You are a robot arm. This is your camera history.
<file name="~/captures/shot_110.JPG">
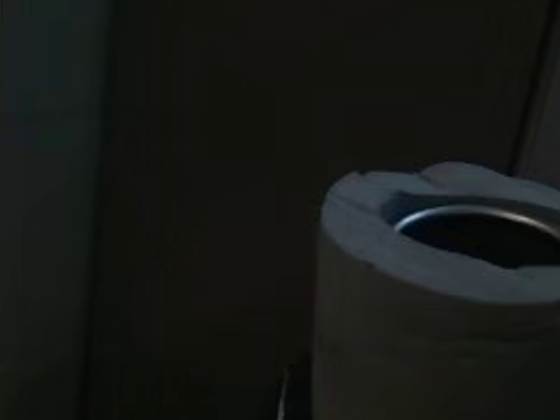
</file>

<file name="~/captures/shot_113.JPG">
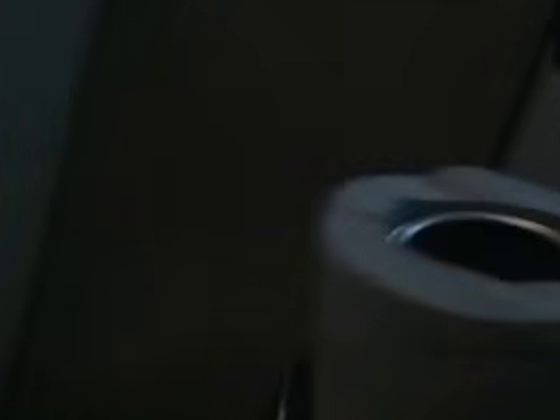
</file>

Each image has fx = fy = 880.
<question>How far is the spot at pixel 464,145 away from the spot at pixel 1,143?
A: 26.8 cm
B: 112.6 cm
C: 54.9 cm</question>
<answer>C</answer>
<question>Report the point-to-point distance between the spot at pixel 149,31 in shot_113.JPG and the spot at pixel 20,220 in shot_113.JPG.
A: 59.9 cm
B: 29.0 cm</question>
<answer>B</answer>
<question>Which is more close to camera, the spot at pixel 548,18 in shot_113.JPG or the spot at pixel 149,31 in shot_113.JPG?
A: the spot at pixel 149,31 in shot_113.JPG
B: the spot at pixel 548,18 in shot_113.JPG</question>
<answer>B</answer>
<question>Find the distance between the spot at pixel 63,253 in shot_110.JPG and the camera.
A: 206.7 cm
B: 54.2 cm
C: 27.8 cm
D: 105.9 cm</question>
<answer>D</answer>
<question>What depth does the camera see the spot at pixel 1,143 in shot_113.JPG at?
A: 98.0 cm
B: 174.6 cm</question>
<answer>A</answer>
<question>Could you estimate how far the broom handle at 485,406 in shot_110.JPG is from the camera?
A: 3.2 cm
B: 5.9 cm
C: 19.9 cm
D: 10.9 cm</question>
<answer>B</answer>
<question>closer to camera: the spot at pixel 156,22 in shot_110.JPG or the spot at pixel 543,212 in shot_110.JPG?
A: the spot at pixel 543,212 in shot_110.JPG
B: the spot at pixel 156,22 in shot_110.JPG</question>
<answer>A</answer>
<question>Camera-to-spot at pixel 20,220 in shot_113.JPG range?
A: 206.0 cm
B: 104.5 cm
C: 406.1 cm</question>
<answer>B</answer>
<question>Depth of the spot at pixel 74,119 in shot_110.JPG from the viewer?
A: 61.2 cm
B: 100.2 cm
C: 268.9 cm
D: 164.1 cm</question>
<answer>B</answer>
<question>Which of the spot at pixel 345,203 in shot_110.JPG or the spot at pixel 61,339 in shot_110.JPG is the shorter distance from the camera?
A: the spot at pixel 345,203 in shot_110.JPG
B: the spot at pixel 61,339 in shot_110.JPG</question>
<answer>A</answer>
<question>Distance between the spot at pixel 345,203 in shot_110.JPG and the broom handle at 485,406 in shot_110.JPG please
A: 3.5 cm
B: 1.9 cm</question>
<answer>B</answer>
